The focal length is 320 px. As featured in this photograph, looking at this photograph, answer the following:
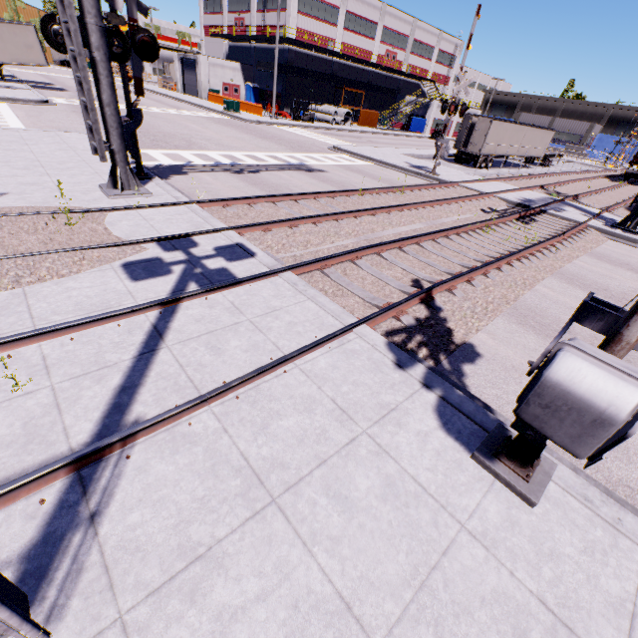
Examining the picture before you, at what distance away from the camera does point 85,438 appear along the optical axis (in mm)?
3123

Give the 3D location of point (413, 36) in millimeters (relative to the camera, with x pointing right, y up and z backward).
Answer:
(15393, 46179, -52125)

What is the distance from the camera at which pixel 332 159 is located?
2039 cm

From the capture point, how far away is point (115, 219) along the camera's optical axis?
741cm

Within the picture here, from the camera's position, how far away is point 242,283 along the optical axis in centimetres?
585

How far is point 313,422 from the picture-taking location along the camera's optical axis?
3658 mm

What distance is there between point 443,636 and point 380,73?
65722 mm

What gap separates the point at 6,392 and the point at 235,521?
2.87 m

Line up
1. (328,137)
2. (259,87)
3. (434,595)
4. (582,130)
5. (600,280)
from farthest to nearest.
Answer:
1. (582,130)
2. (259,87)
3. (328,137)
4. (600,280)
5. (434,595)

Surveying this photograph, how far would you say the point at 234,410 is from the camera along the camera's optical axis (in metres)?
3.64

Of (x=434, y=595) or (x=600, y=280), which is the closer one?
(x=434, y=595)

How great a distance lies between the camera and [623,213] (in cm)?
1870

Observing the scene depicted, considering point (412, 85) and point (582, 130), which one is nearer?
point (412, 85)

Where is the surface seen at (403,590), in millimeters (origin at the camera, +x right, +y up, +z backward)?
(661, -2131, -2502)

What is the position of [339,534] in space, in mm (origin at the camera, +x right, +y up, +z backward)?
(177, -1865, -2756)

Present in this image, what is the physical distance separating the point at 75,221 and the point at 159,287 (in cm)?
340

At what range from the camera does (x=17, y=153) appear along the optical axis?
1065 cm

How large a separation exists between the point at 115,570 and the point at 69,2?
9785 millimetres

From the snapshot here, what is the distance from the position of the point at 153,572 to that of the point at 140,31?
1187 centimetres

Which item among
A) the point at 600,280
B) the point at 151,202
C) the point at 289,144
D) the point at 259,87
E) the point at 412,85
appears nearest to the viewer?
the point at 151,202

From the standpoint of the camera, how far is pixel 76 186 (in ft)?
28.9

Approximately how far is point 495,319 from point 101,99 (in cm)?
1042

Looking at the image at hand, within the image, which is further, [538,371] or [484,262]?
[484,262]
